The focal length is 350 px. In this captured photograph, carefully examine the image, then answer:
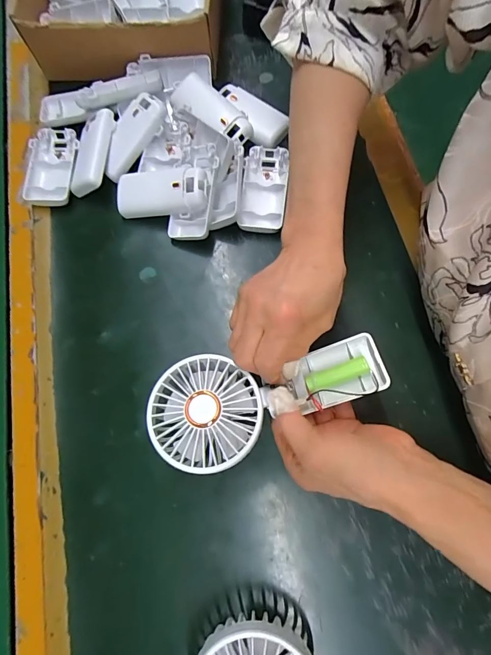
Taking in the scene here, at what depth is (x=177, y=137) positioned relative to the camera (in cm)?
37.2

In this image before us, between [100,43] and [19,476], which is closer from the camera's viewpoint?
[19,476]

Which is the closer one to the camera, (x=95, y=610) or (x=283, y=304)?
(x=283, y=304)

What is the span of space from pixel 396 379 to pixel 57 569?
0.316m

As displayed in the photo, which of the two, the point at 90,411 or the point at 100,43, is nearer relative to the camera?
the point at 90,411

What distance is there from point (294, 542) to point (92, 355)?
233 millimetres

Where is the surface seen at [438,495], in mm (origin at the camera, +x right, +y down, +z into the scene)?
(114, 99, 203)

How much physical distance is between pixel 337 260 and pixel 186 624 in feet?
0.961

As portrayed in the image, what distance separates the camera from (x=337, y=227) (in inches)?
9.91

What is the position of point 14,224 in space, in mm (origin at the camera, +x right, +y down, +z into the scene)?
(-242, -108, 361)

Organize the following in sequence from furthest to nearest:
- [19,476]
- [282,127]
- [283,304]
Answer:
[282,127] > [19,476] > [283,304]

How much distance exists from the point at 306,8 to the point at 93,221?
26.6 cm

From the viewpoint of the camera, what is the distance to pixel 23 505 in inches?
11.24

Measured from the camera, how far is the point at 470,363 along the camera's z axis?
0.234 m

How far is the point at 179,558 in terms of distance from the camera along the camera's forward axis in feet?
0.889

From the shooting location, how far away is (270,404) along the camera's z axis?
0.799ft

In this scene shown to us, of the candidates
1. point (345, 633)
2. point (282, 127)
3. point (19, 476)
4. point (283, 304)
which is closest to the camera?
point (283, 304)

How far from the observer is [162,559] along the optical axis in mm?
272

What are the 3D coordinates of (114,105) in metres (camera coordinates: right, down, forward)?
(-0.144, -0.245, 0.380)

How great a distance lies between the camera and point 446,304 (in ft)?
0.822

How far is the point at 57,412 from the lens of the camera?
0.304 metres

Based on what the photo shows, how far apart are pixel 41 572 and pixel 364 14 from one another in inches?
18.55

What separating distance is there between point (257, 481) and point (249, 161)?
1.015ft
